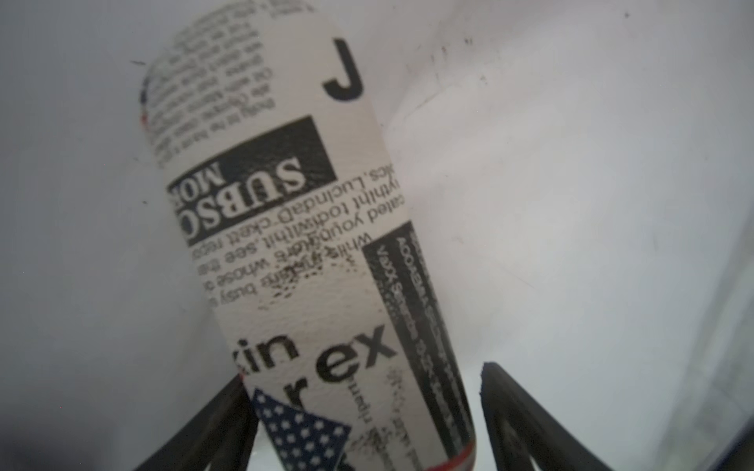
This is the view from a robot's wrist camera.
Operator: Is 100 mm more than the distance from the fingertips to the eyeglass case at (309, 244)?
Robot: Yes
